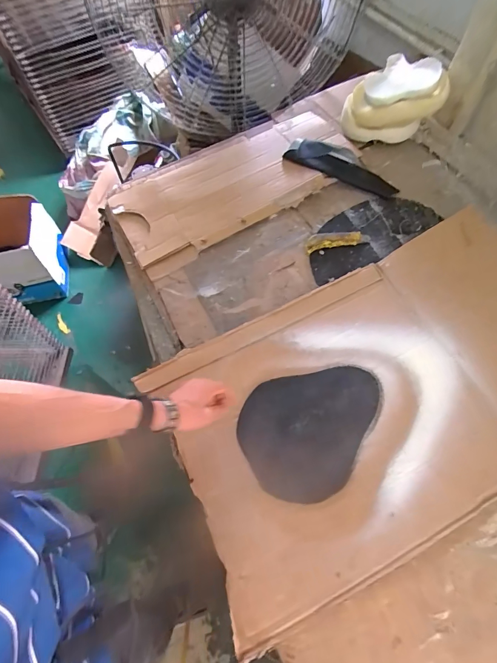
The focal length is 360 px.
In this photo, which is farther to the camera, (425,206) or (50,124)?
(50,124)

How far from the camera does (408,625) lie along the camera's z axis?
51.1cm

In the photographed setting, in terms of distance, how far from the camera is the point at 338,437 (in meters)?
0.63

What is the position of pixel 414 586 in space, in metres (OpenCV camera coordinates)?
(0.246, 0.378, 0.530)

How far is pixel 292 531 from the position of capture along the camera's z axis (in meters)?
0.56

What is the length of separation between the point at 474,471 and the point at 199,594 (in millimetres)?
993

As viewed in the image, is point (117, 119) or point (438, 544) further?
point (117, 119)

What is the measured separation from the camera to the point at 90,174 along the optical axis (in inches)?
72.61

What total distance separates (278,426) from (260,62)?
100.6 cm

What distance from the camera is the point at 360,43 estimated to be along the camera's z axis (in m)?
1.35

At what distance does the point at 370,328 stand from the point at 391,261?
172mm

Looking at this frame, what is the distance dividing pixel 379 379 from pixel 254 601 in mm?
413

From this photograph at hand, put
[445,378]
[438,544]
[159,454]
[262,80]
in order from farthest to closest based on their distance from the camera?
1. [159,454]
2. [262,80]
3. [445,378]
4. [438,544]

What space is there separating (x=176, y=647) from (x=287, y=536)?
0.90 m

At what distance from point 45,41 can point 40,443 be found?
218.0cm

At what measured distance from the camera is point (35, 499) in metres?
0.49

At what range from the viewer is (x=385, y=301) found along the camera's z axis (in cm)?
74.6

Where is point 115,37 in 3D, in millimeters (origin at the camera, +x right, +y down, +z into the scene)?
(-619, -1366, 1664)

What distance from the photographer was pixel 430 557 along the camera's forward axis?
54.6 cm

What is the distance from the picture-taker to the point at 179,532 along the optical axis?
129.7cm

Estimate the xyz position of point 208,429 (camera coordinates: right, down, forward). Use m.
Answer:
(-0.072, 0.180, 0.653)

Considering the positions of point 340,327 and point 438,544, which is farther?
point 340,327

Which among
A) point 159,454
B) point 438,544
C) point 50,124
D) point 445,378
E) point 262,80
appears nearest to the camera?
point 438,544
